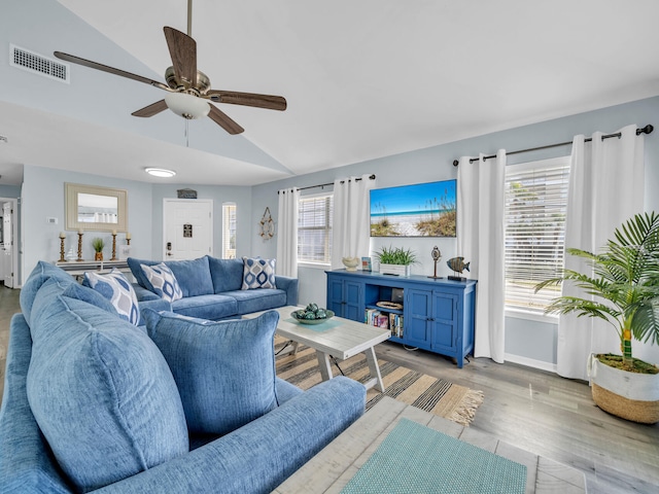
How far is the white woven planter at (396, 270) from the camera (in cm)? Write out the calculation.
Edges: (379, 268), (410, 271)
True size ≈ 36.7 cm
Size in pixels = √((410 - 379)² + (271 - 268)²) = 31 px
Focal length ≈ 300 px
Depth = focal length × true size / size in pixels = 300 × 36.7 / 31 = 355.2 cm
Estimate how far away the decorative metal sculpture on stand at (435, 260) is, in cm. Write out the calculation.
Edges: (435, 245), (437, 278)
True size ≈ 36.3 cm
Size in pixels = √((437 - 435)² + (278 - 245)²) = 33 px
Depth = focal length × true size / size in pixels = 300 × 36.3 / 33 = 330.0 cm
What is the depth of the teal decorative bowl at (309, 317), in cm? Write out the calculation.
Edges: (291, 315), (333, 315)
True size ≈ 34.6 cm
Size in pixels = 333 - 291 = 42 px
Depth = focal length × true size / size in pixels = 300 × 34.6 / 42 = 247.1 cm
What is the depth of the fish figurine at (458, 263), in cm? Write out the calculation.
Edges: (446, 263), (470, 263)
True size ≈ 24.7 cm
Size in pixels = 470 - 446 = 24 px
Depth = focal length × true size / size in pixels = 300 × 24.7 / 24 = 308.8 cm
